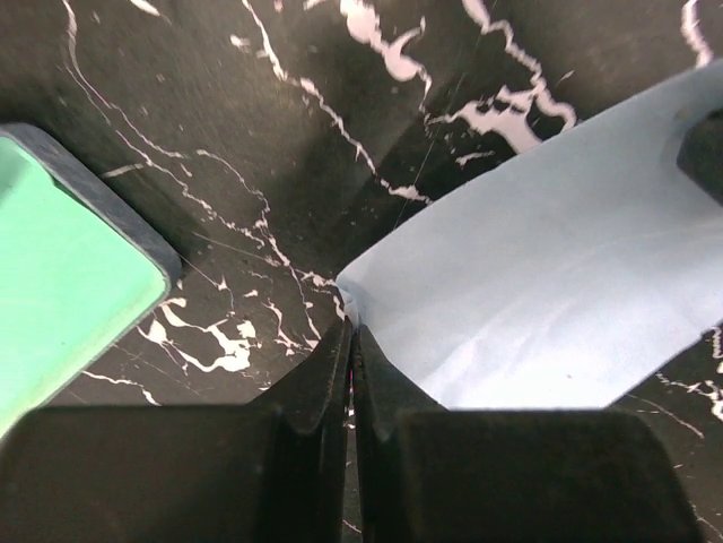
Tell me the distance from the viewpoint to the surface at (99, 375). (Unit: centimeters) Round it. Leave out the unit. 17
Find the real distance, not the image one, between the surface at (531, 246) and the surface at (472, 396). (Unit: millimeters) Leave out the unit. 65
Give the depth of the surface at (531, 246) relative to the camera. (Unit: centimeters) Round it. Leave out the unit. 14
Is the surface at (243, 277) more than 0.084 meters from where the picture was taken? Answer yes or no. Yes
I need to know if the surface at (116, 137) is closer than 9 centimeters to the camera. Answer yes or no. No
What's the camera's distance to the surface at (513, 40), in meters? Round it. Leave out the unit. 0.13
